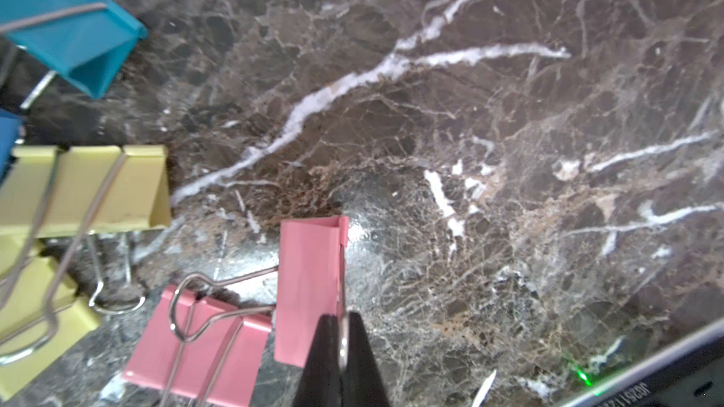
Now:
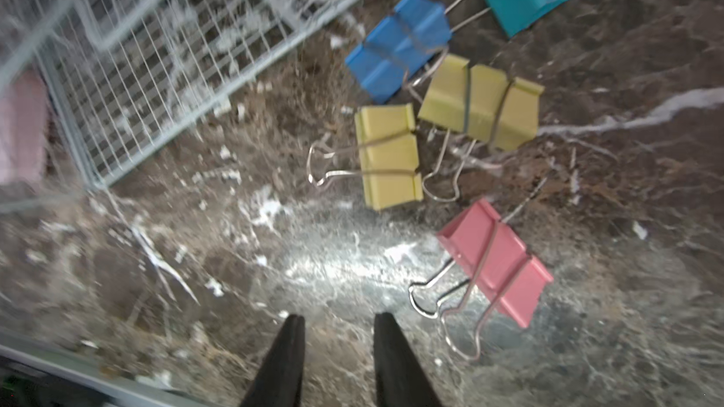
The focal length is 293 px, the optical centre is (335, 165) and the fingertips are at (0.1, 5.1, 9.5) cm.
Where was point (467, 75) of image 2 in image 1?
[54, 170]
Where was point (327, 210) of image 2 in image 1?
out of view
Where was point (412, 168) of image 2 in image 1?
[71, 292]
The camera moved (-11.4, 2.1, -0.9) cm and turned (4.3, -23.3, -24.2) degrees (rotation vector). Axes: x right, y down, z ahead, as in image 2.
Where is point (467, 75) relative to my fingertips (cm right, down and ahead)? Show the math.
Same point in image 1: (54, 170)
Lens distortion: small
Corrected for the turn = (54, 170) rotated by (-4.3, 23.3, 24.2) degrees = (236, 120)
Disparity in x = 236 − 467 = -231 px
Pixels from centre = 236 − 335 = -99 px
Depth = (focal length × move right − pixels from centre × move ahead) / disparity = (293 × (-11.4) − (-99) × (-0.9)) / (-231) = (-3340.2 − 89.1) / (-231) = -3429.3 / (-231) = 14.8 cm
Right of the camera ≈ 6.7 cm
Down from the camera ≈ -4.2 cm
From the fingertips = (right, down, depth) − fingertips = (6.7, -4.2, 14.8) − (0.1, 5.1, 9.5) = (6.6, -9.3, 5.3) cm
If I closed now, would that point be between the fingertips? no
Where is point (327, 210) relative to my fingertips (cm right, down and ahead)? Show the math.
Same point in image 1: out of view, so can't triangulate
Estimated depth ≈ 19.0 cm
Right of the camera ≈ -0.5 cm
Down from the camera ≈ 2.7 cm
From the fingertips = (right, down, depth) − fingertips = (-0.5, 2.7, 19.0) − (0.1, 5.1, 9.5) = (-0.6, -2.4, 9.5) cm
If I closed now, would that point be between the fingertips? no
